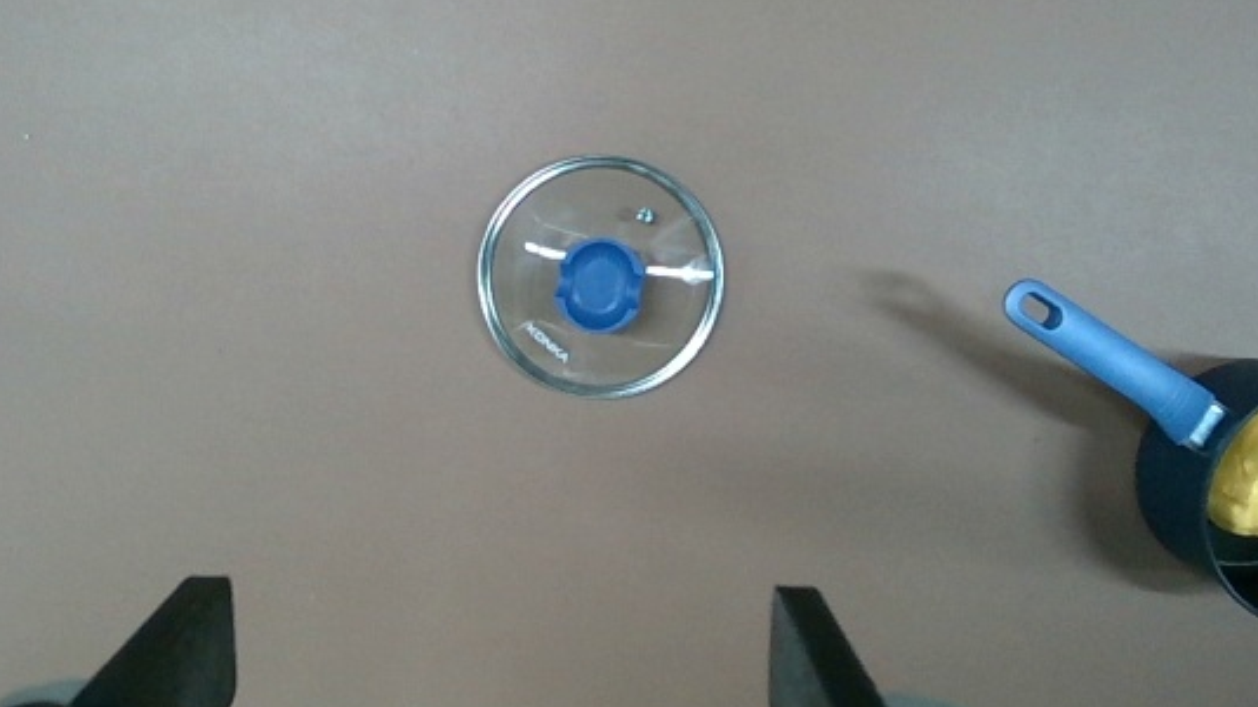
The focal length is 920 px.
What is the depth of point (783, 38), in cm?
63.1
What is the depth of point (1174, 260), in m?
0.639
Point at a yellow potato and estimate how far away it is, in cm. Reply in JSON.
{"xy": [1256, 496], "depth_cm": 60.8}
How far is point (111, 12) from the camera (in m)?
0.642
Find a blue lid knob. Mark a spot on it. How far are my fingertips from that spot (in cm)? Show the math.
Where the fingertips would meet: at (503, 638), depth ~ 16.4 cm
Blue lid knob: at (597, 295), depth ~ 59.6 cm
Ahead = object depth - fingertip depth = 59.6 - 16.4 = 43.2 cm
Right of the fingertips ~ 3.4 cm
Down from the fingertips ~ -6.0 cm
Total distance = sqrt(ahead**2 + right**2 + down**2) = sqrt(43.2**2 + 3.4**2 + (-6.0)**2) = 43.7 cm
